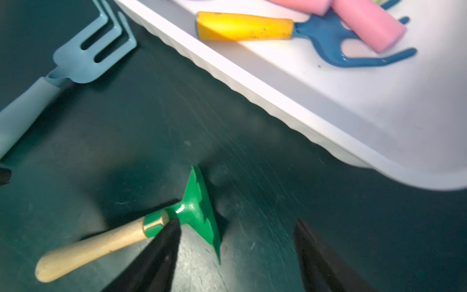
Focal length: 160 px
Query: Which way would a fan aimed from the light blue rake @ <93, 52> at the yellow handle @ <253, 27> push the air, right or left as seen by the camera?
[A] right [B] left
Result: A
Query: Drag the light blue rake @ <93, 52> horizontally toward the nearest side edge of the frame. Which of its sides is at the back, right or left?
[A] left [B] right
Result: B
